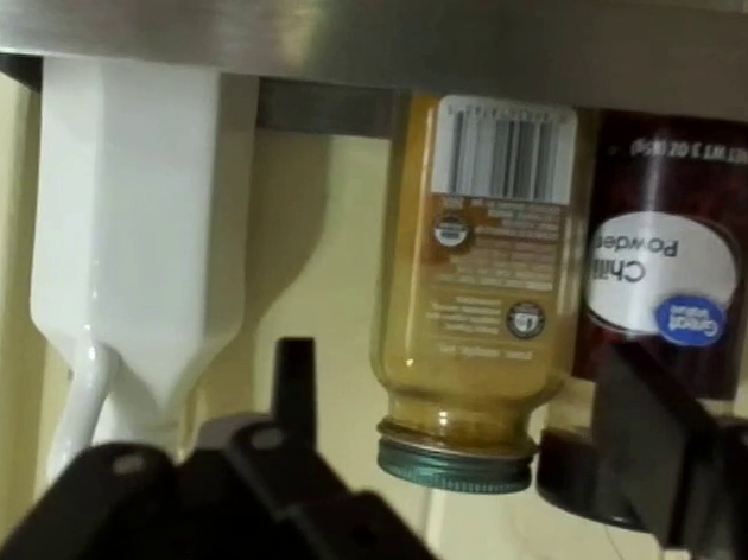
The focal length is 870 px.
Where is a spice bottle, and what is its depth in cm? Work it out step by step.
Location: (481, 256)
Edges: (457, 490), (498, 101)
Span in pixels = √((498 − 457)² + (490 − 101)²) = 391 px
Actual span ≈ 9.8 cm
Distance = focal length × actual span / span in pixels = 870 × 9.8 / 391 = 21.8 cm
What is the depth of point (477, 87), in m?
0.206
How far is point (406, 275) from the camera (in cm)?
22.2
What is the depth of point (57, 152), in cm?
23.9
